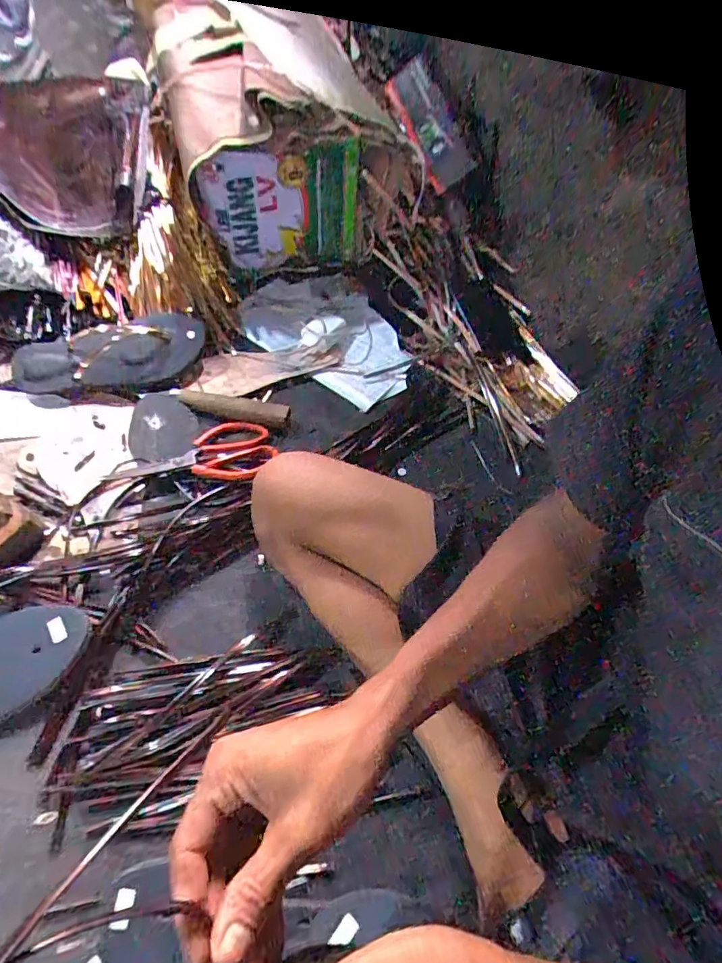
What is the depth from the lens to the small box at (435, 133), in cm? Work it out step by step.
Edges: (400, 69), (460, 181)
Real size parallel to the image plane ~ 19.4 cm
Size in the image = sqrt((460 - 400)**2 + (181 - 69)**2) = 127 px
Focal length ~ 520 px
Depth = focal length * real size / size in the image = 520 * 19.4 / 127 = 79.4 cm
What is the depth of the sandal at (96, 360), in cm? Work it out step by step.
Edges: (12, 382), (206, 338)
Real size parallel to the image plane ~ 27.8 cm
Size in the image = sqrt((206 - 12)**2 + (382 - 338)**2) = 199 px
Depth = focal length * real size / size in the image = 520 * 27.8 / 199 = 72.6 cm
